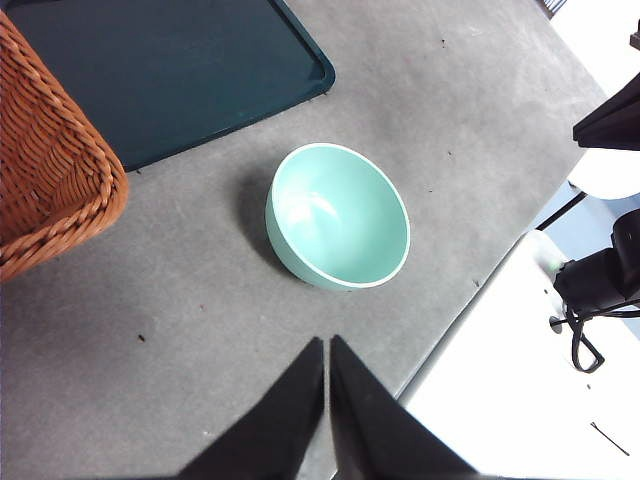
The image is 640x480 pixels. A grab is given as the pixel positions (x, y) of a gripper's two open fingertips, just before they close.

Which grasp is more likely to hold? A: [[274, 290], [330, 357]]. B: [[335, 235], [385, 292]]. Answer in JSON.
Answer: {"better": "B", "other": "slips"}

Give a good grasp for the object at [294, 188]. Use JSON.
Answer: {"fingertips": [[327, 225], [405, 283]]}

